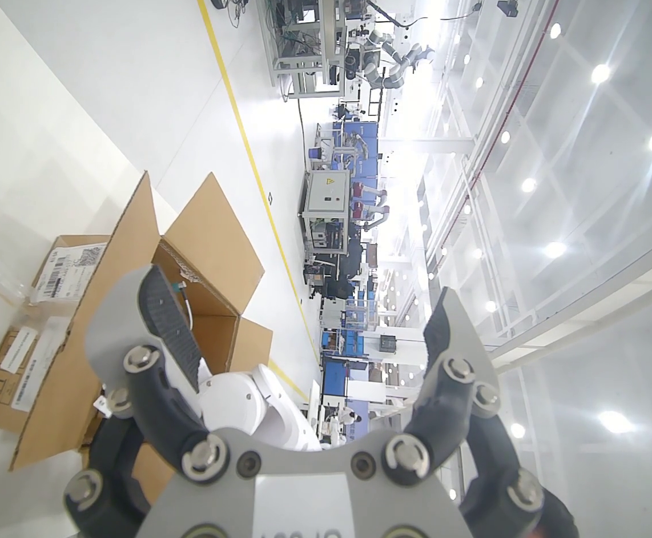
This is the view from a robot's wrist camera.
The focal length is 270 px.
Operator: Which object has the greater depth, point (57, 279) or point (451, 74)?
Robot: Point (451, 74)
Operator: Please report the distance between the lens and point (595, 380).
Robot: Approximately 3.52 m
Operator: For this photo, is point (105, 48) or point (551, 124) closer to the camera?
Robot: Point (105, 48)
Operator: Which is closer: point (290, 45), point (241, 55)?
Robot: Point (241, 55)
